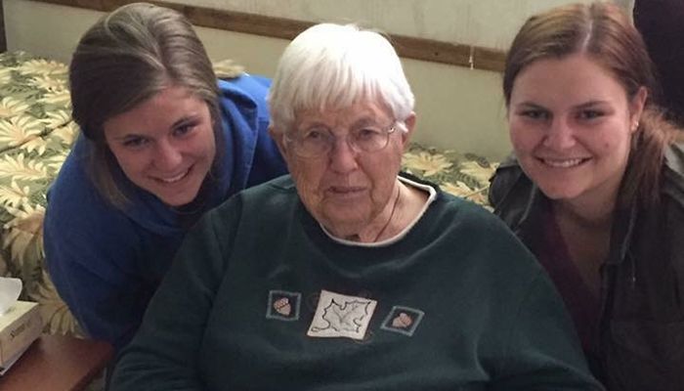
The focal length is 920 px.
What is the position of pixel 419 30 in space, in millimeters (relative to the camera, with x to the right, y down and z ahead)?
(226, -478, 2684)

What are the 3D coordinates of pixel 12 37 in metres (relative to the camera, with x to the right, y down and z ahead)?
(-1.21, -0.58, 3.38)

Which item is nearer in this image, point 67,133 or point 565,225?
point 565,225

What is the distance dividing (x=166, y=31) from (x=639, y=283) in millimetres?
879

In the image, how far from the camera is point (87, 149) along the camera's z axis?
64.2 inches

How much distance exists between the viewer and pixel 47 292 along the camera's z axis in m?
2.19

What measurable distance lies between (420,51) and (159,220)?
123 cm

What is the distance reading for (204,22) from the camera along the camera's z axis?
2998mm

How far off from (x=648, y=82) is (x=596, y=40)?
140 mm

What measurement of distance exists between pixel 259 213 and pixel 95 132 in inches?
12.3

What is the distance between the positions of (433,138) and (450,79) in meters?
0.19

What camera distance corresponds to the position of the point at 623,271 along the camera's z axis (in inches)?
58.8

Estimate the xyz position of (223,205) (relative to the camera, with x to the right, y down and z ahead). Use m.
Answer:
(-0.20, 0.02, 1.55)

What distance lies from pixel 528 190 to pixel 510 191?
0.03 m

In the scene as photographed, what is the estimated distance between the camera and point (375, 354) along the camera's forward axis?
1.39 metres

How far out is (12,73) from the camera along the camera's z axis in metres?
3.03

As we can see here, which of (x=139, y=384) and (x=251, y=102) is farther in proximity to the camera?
(x=251, y=102)

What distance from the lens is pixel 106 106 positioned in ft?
4.91

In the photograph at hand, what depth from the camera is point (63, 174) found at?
5.58 ft

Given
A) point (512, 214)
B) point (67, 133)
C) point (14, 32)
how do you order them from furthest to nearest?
point (14, 32), point (67, 133), point (512, 214)

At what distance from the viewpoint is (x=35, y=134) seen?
259 centimetres

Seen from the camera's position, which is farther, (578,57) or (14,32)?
(14,32)

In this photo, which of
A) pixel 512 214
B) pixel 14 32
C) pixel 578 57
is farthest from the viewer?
pixel 14 32
